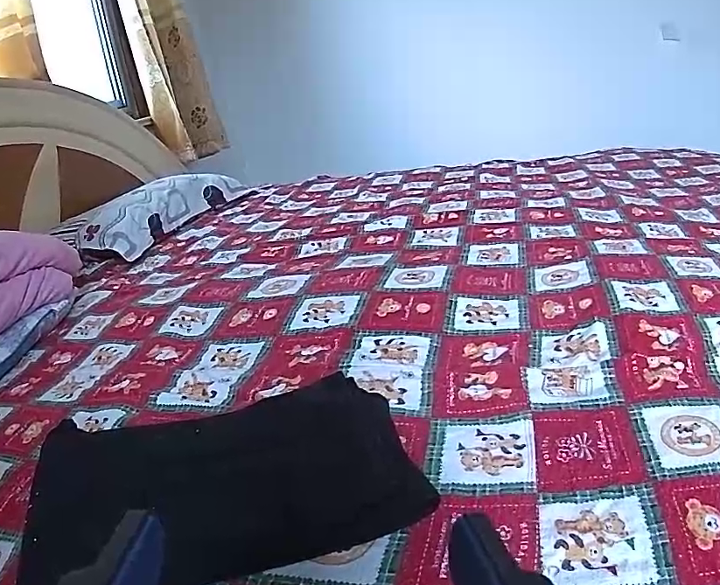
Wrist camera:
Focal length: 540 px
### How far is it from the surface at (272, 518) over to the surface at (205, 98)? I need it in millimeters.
Around 1845mm.

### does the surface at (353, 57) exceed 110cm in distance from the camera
Yes

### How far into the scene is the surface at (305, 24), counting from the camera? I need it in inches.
About 86.3in.

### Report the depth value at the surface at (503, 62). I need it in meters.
The depth is 2.118m.

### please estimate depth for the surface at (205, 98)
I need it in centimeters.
Approximately 185.7cm.

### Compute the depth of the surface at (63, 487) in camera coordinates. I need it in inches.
13.1in from the camera.

